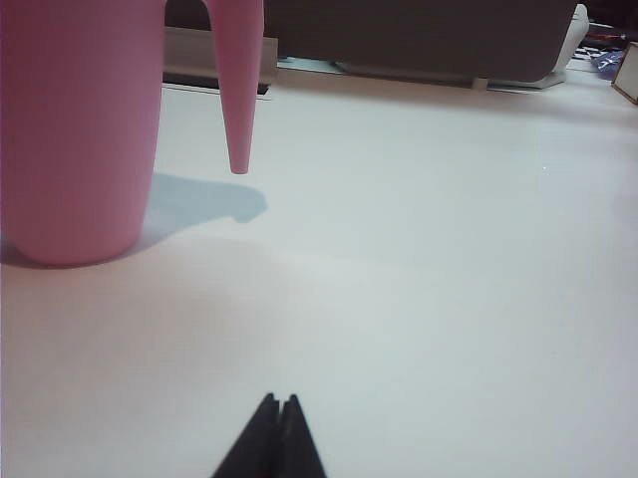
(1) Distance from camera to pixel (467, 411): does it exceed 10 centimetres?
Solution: Yes.
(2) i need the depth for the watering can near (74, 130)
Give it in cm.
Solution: About 25.8 centimetres.
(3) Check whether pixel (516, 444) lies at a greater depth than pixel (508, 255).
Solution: No.
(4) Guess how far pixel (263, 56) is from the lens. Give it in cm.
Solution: About 70.1 centimetres.
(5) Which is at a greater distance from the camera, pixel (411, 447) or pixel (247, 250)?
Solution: Pixel (247, 250).
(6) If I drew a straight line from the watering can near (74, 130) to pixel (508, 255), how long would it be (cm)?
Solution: About 32.2 centimetres.
